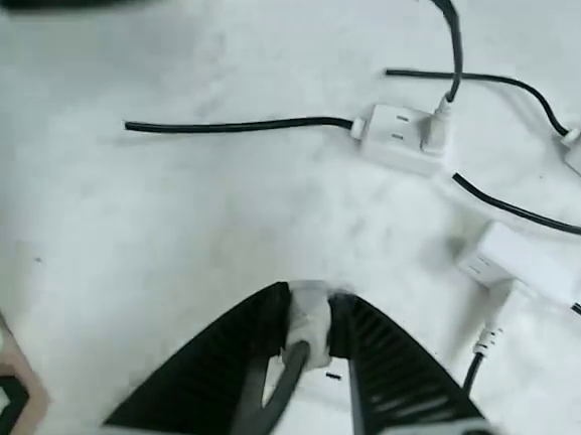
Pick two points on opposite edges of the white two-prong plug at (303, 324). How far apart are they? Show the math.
Actual span ≈ 1.1 cm
Edges: (289, 324), (329, 326)
Span in the image = sqrt((329 - 289)^2 + (326 - 324)^2) = 40 px
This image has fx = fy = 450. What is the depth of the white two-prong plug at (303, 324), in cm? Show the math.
Distance from the camera = focal length * actual span / span in the image = 450 * 1.1 / 40 = 12.4 cm
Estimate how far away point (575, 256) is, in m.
0.250
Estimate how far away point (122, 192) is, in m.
0.240
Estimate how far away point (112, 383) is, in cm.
20.4
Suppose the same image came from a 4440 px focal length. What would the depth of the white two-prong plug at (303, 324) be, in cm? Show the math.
Distance from the camera = focal length * actual span / span in the image = 4440 * 1.1 / 40 = 122.1 cm
